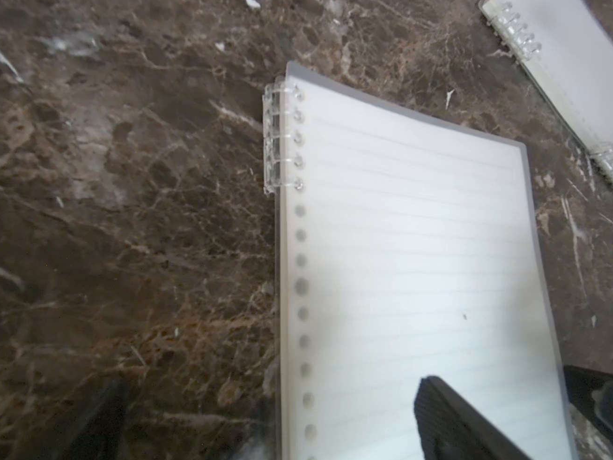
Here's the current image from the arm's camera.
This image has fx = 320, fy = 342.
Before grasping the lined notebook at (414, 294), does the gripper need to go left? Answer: Nope.
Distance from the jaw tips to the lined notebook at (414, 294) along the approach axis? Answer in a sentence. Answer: Ignoring sideways offset, the lined notebook at (414, 294) is ahead of the fingertips along the approach axis by 5.7 cm.
